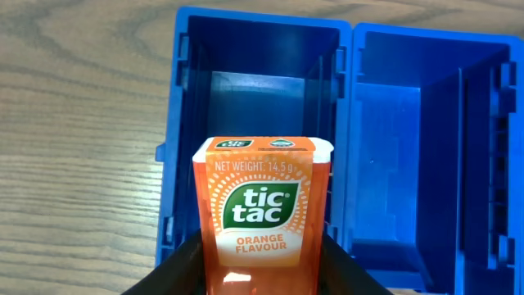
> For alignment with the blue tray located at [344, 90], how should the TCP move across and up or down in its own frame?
It's 4.3 cm right and 3.8 cm up.
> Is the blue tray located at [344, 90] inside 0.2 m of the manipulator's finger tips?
yes
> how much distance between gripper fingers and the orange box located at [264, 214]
2.7 cm in a straight line.
